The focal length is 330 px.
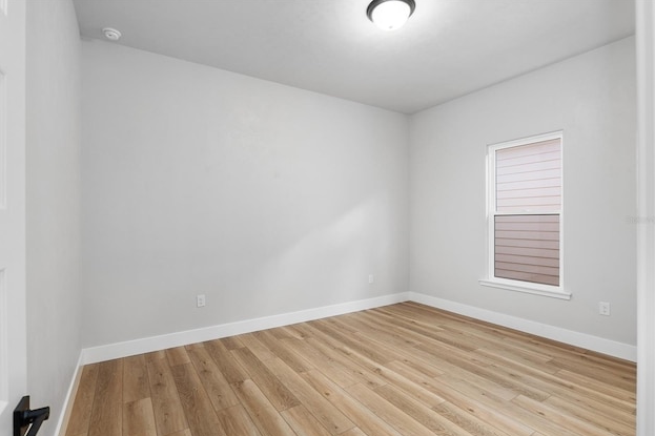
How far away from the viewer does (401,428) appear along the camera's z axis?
6.49ft

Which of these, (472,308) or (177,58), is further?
(472,308)

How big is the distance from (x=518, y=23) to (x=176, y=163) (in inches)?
131

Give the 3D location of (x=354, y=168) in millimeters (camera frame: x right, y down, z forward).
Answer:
(381, -689, 4594)

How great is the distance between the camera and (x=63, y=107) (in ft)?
6.64

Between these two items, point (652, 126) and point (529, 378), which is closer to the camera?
point (652, 126)

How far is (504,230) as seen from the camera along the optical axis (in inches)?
159

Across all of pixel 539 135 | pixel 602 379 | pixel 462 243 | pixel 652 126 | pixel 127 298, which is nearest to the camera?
pixel 652 126

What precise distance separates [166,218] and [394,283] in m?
3.29

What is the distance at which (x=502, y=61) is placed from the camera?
340 centimetres

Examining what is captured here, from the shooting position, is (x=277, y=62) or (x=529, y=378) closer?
(x=529, y=378)

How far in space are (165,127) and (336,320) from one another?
9.53 ft

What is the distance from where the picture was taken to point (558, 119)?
3.42m

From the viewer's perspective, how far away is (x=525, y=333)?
3622 mm

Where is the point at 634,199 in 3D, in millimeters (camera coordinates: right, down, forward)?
(2690, -165, 2884)

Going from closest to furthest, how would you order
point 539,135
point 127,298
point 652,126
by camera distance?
point 652,126 → point 127,298 → point 539,135

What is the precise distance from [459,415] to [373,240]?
282 centimetres

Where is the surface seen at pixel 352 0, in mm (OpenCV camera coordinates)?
(189, -1628, 2467)

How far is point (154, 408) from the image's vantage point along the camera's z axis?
86.3 inches

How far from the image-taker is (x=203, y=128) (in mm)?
3430

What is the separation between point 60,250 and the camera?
6.32 ft

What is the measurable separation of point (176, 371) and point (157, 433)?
829mm

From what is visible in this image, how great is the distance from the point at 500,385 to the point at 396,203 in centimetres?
295
